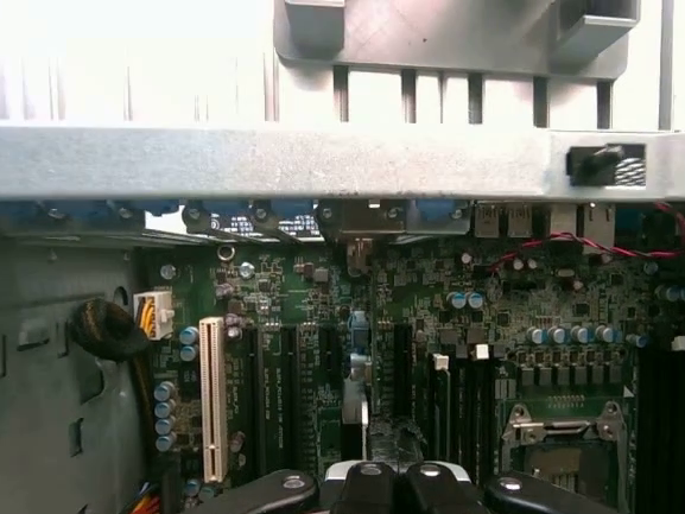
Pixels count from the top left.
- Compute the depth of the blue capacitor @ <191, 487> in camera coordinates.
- Approx. 0.250 metres
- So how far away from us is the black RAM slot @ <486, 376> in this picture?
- Approx. 0.259 metres
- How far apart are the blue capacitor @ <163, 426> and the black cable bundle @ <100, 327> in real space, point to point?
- Approx. 0.081 metres
